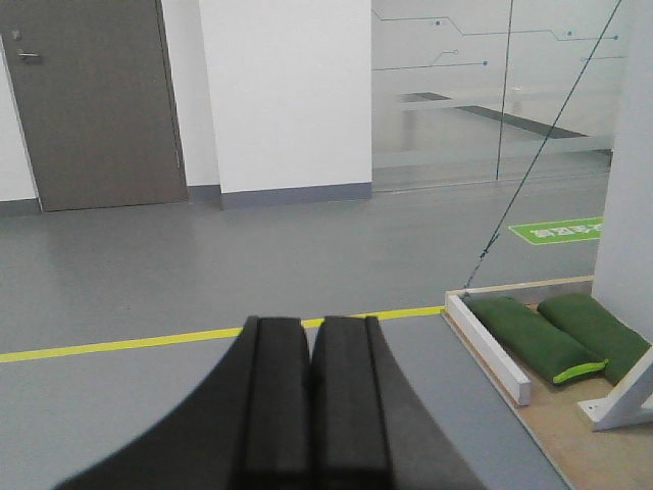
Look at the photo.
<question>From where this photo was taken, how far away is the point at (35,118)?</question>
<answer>~3.05 meters</answer>
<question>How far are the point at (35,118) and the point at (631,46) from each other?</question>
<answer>~3.03 meters</answer>
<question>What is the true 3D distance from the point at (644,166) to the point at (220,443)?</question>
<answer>~1.80 meters</answer>
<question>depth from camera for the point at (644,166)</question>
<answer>~1.55 meters</answer>
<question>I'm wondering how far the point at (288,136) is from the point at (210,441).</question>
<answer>~3.02 meters</answer>
